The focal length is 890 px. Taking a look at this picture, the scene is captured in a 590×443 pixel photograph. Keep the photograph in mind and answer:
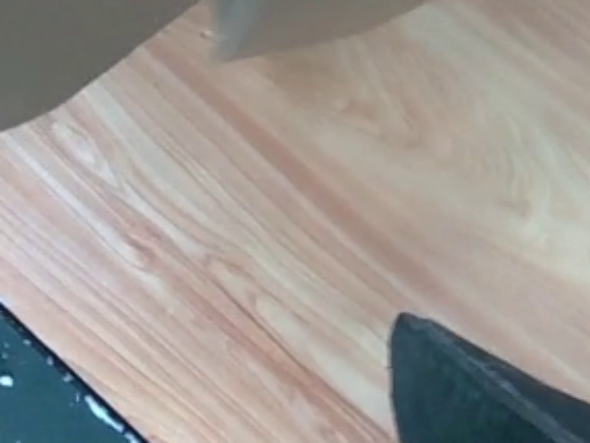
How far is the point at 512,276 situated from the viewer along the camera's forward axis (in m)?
0.367

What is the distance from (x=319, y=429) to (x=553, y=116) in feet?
0.504

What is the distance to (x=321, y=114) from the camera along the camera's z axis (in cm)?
37.3

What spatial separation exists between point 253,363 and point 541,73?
0.530 ft

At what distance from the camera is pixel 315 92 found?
37.4 cm

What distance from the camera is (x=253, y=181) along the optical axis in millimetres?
372

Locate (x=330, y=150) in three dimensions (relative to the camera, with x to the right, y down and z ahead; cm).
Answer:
(1.2, -2.9, 37.2)

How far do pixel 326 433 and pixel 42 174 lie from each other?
0.529 feet

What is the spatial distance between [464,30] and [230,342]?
0.515 feet

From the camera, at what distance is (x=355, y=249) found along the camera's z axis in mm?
370

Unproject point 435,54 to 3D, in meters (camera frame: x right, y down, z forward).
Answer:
(0.054, -0.067, 0.373)

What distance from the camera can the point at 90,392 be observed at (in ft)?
1.219

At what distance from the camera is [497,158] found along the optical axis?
370 mm

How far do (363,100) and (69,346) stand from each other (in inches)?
6.31

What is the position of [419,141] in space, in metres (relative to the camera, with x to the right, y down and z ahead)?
(0.047, -0.032, 0.371)

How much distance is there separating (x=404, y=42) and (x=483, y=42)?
3.0cm

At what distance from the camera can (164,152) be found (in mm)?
374

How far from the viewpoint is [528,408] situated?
0.106 m
